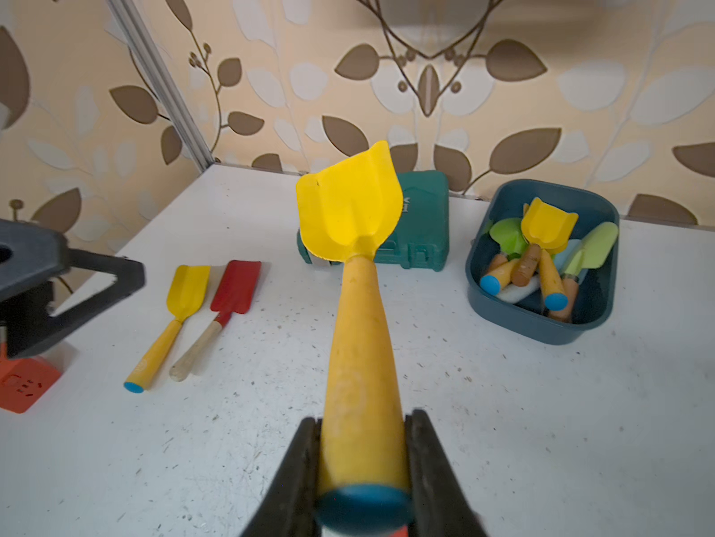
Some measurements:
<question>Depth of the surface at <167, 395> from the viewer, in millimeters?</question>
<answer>about 412 millimeters</answer>
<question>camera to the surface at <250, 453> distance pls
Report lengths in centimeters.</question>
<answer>about 35.5 centimeters</answer>
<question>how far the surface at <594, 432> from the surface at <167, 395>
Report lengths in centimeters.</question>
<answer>about 52.1 centimeters</answer>
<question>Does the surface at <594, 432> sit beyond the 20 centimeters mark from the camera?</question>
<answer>yes</answer>
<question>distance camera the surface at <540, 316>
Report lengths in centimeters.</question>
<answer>about 34.1 centimeters</answer>
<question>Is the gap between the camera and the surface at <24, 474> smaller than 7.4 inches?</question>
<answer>no</answer>
